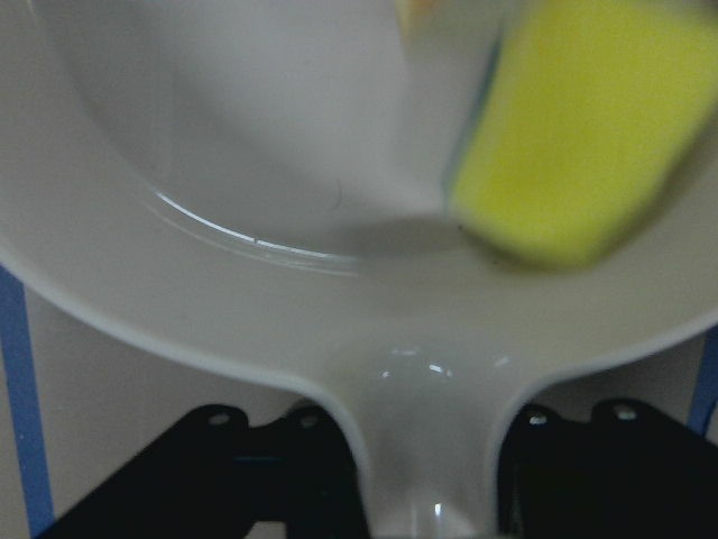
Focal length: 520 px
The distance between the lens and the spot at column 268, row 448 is 0.10 m.
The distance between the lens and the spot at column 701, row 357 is 0.17 m.
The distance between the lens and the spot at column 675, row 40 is 0.12 m.
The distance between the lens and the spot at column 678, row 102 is 0.12 m.
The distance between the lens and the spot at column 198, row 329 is 0.13 m.
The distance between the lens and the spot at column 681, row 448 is 0.10 m.
